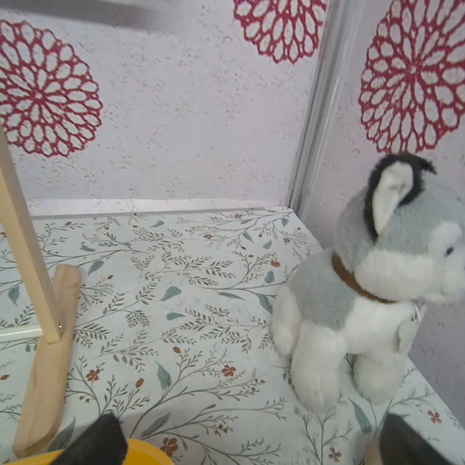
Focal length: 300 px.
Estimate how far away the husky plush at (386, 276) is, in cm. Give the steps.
Actual size ~ 22.3 cm
Edges: (296, 396), (452, 190)
Apparent size = sqrt((452 - 296)**2 + (396 - 190)**2) = 258 px
Depth = focal length * actual size / apparent size = 300 * 22.3 / 258 = 25.9 cm
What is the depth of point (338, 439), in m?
0.294
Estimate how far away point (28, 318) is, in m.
0.348
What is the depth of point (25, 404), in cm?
26.7
